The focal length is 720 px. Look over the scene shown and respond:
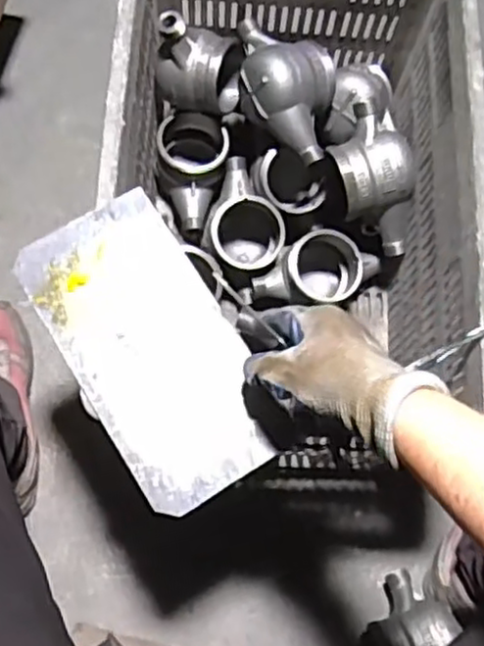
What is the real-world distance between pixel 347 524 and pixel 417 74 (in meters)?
0.49

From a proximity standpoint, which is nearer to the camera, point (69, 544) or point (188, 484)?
point (188, 484)

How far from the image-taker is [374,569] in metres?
0.75

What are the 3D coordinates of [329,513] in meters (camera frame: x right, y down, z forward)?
(0.095, 0.207, 0.771)

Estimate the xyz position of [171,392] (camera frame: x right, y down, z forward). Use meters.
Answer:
(-0.052, 0.052, 0.530)

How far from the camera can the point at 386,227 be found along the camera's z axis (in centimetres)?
77.0

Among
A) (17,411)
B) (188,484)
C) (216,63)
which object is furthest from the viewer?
(216,63)

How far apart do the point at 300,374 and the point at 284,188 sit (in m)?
0.45

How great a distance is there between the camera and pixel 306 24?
2.511 ft

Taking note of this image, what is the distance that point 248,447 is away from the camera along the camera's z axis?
0.51m

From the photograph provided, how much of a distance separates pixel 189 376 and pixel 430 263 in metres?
0.29

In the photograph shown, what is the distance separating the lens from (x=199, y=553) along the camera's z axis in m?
0.75

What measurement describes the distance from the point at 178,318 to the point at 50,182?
40.5 centimetres

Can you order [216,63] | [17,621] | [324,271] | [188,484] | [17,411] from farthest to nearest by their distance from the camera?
[324,271], [216,63], [17,411], [188,484], [17,621]

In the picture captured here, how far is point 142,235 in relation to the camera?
1.857 ft

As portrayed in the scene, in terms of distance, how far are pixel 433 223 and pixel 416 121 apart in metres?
0.14

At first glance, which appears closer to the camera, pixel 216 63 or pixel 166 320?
pixel 166 320

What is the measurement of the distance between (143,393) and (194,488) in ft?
0.26

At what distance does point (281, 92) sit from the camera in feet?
2.35

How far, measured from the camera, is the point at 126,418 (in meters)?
0.52

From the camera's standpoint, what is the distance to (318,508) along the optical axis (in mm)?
773

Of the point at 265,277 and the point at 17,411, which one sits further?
the point at 265,277

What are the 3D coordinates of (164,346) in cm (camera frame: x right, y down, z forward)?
(-5.8, 1.8, 53.8)
